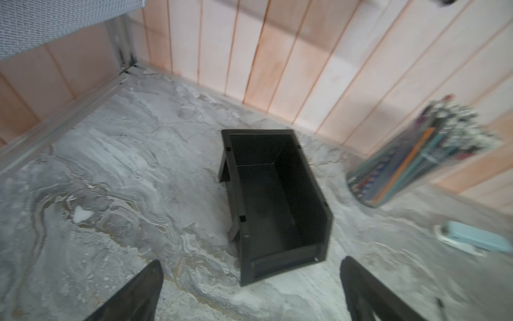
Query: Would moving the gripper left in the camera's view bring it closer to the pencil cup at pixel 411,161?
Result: no
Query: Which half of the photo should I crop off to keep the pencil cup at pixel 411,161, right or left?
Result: left
